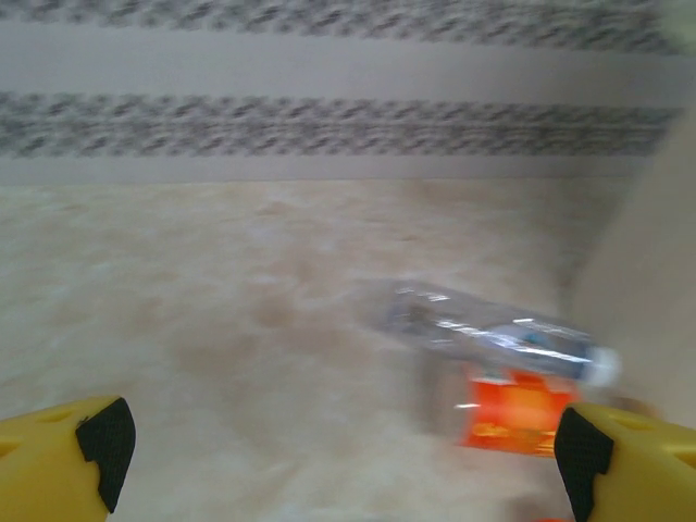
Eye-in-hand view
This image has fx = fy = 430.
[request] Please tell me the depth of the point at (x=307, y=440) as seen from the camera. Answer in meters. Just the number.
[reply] 0.310
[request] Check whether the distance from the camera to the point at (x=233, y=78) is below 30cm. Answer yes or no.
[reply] No
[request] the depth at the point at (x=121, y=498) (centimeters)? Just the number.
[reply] 27.2
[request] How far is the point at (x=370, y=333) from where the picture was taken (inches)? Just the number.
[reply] 15.0
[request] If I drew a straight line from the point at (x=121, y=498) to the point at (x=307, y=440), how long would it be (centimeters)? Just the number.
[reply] 12.5
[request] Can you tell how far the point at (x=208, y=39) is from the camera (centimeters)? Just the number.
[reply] 39.9
